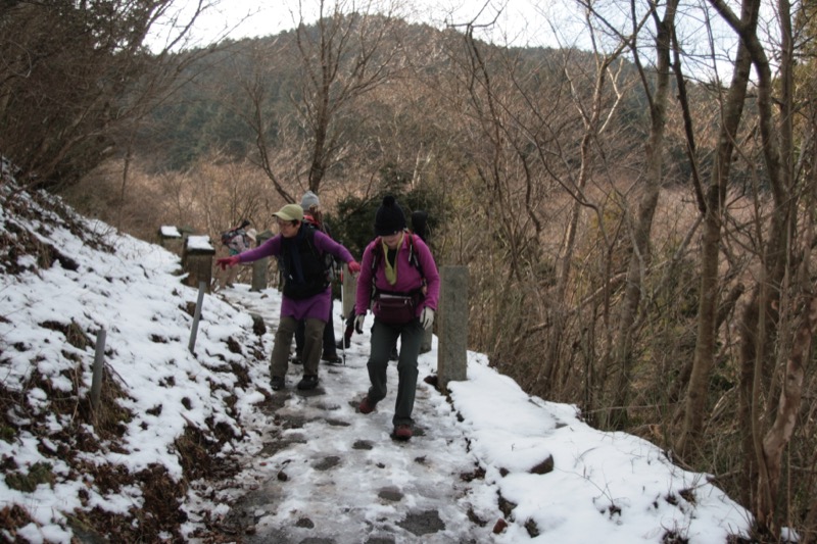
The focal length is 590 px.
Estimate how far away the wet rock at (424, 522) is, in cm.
342.0
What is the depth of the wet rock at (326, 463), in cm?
415.6
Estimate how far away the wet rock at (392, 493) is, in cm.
373.4
